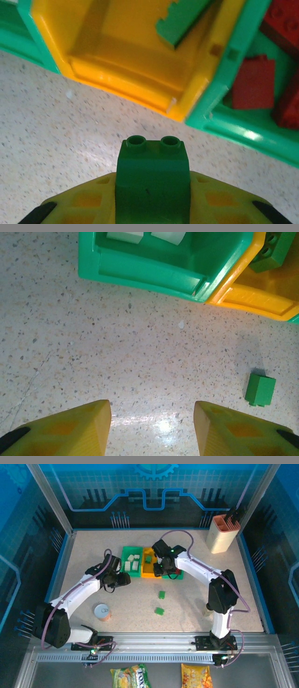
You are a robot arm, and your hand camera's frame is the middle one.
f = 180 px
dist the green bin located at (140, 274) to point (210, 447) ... 0.132 m.
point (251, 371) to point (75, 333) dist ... 0.235 m.
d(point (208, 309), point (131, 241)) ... 0.115 m.
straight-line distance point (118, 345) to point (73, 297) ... 0.063 m.
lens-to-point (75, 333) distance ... 0.175 m.
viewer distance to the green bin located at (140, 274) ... 0.152 m.
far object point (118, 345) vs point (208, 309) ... Point (208, 309).
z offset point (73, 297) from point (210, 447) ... 0.103 m.
